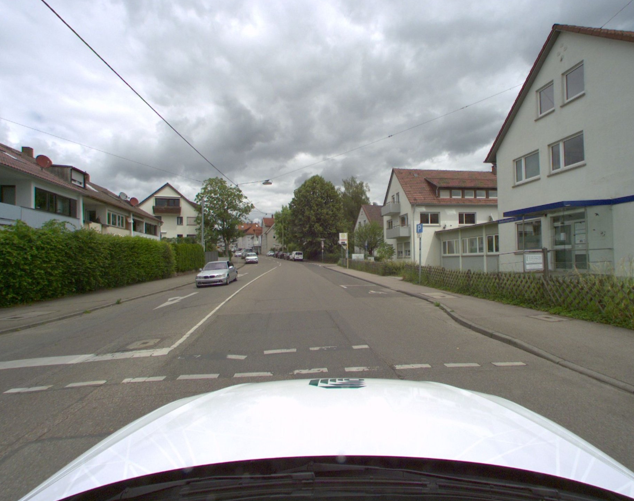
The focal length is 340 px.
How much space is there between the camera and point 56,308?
1217 cm

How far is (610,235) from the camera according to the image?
38.6ft

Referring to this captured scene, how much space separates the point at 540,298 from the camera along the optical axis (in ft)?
27.4

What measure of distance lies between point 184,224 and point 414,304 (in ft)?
162

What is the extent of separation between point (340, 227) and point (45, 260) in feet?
165

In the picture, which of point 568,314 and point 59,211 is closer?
point 568,314

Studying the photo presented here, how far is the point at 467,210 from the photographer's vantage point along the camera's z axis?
33606 millimetres

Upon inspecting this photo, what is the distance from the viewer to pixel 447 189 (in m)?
33.8

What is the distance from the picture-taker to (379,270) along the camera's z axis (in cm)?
2328

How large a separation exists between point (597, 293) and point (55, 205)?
28.2 m

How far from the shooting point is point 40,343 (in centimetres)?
727

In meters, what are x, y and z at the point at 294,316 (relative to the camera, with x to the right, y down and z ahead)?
(-0.54, 1.60, 8.31)

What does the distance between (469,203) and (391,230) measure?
817 centimetres

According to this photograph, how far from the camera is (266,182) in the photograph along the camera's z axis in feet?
66.9

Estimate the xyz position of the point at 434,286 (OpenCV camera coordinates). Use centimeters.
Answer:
(507, 155, 1429)

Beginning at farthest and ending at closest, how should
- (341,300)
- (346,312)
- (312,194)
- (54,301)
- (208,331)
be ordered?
(312,194), (54,301), (341,300), (346,312), (208,331)

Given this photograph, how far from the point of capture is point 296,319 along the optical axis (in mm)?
7905

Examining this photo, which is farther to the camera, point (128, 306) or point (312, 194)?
point (312, 194)

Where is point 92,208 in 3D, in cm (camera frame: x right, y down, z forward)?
(-1872, -347, 2916)

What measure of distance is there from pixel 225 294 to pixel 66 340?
668 cm

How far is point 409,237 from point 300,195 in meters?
33.1

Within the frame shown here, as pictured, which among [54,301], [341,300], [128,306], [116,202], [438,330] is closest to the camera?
[438,330]
